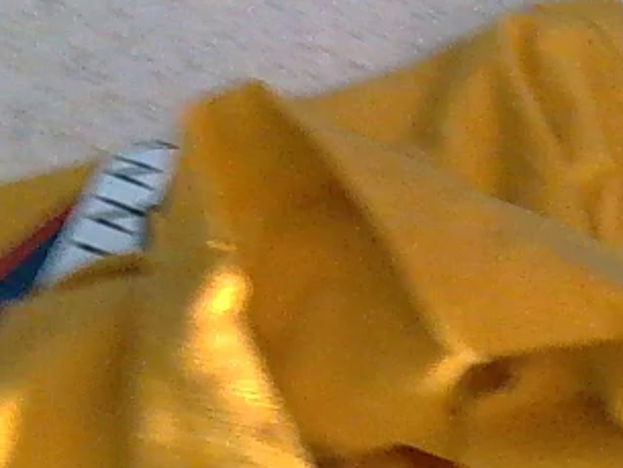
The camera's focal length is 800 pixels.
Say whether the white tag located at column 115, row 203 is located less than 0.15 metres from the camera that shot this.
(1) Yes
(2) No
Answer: (2)
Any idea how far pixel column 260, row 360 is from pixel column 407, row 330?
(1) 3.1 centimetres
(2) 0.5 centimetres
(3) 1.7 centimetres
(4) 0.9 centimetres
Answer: (1)
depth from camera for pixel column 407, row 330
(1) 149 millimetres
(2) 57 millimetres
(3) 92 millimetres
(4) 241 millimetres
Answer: (1)
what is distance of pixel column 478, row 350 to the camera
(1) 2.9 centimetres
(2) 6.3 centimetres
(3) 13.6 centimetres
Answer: (3)
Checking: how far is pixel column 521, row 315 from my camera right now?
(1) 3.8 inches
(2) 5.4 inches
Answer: (2)
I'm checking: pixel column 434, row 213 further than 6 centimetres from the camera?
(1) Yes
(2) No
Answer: (1)
